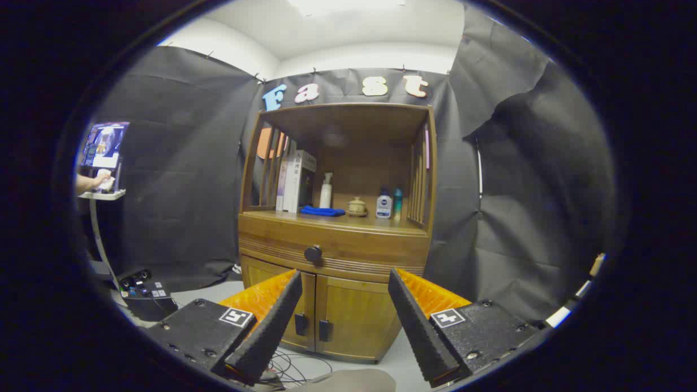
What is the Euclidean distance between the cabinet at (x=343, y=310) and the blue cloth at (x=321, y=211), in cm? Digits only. 40.9
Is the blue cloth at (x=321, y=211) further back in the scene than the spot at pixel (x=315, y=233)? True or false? True
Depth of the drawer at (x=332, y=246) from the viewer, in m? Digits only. 0.439
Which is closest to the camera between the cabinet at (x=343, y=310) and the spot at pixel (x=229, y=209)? cabinet at (x=343, y=310)
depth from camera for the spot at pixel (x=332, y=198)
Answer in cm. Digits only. 81.4
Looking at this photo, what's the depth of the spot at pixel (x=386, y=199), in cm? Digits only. 73.7
